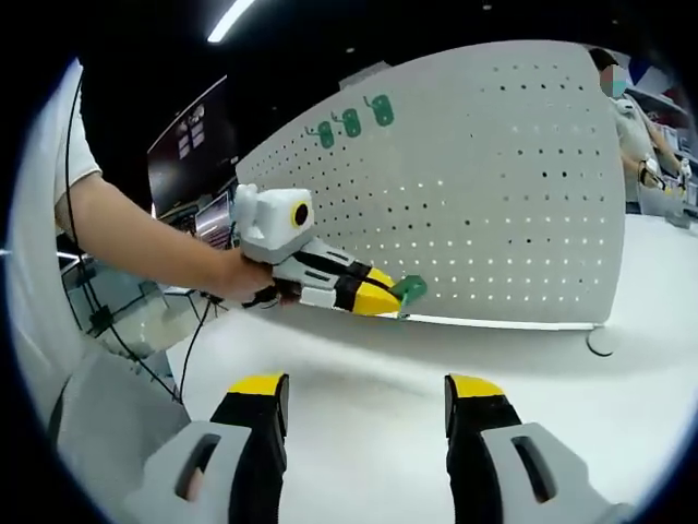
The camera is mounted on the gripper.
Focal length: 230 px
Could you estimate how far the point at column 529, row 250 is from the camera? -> 222 millimeters.
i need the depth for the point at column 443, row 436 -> 165 millimeters.
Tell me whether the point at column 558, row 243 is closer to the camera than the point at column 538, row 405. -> No.
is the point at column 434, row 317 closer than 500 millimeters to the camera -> Yes.
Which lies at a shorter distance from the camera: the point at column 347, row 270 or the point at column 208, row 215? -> The point at column 347, row 270.
